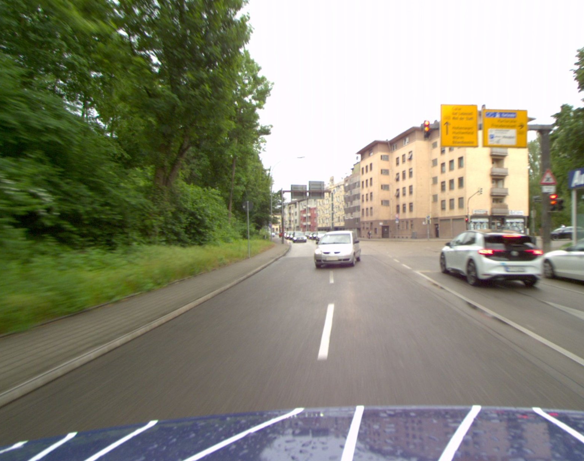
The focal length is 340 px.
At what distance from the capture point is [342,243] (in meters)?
16.8

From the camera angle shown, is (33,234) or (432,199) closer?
(33,234)

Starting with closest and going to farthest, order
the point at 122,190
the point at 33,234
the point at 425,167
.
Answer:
the point at 33,234 < the point at 122,190 < the point at 425,167

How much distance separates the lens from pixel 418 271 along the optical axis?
41.1ft

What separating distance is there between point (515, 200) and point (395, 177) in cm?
2152

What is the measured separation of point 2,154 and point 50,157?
2844 millimetres

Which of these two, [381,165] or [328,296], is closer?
[328,296]

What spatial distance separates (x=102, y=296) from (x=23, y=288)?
1.27 m

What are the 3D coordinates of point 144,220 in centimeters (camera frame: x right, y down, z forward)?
(-612, -42, 1665)

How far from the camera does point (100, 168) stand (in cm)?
1581

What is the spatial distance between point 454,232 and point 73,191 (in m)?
45.7

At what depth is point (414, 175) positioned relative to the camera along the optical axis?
5342cm

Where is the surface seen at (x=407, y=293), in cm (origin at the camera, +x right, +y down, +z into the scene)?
(305, 162, 852)

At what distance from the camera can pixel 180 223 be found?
19.3m

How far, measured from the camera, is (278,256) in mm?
22548

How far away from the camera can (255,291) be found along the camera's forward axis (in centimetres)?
1035

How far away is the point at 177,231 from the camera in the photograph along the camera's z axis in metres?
18.6

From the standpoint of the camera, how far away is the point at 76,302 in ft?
24.2

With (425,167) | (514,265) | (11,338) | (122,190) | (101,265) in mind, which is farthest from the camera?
(425,167)

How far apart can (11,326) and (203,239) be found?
47.1ft

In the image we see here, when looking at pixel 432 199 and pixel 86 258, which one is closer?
pixel 86 258

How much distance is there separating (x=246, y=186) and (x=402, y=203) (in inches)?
1125

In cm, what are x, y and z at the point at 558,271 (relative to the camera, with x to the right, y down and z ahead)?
(798, 123, 892)
